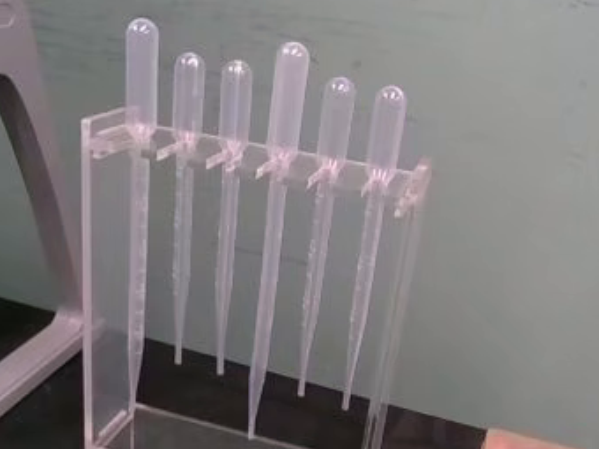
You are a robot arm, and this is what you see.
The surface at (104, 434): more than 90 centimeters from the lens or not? No.
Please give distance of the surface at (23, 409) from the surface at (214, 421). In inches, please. 4.5 inches.
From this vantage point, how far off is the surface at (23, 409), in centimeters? 41.9 centimeters.
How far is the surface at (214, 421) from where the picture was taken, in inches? 16.8 inches.
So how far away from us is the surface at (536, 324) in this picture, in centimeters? 73.5 centimeters.
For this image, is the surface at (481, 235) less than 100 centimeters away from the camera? Yes.
